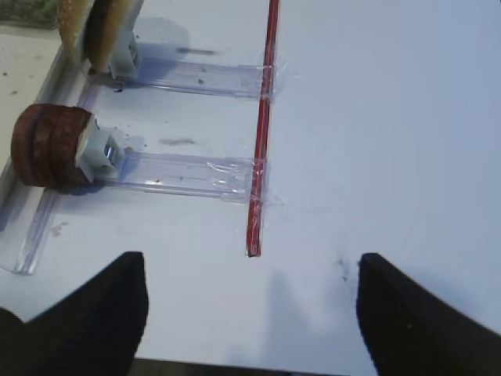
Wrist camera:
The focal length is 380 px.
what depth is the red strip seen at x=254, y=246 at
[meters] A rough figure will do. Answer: about 0.30 meters
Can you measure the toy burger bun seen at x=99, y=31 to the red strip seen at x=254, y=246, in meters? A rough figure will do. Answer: about 0.21 meters
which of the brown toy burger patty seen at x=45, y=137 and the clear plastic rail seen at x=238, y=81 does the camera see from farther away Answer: the clear plastic rail
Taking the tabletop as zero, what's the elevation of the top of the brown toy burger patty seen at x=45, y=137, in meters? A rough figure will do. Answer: about 0.06 meters
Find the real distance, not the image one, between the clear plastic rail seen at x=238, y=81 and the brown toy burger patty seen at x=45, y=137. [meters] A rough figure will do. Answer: about 0.18 meters
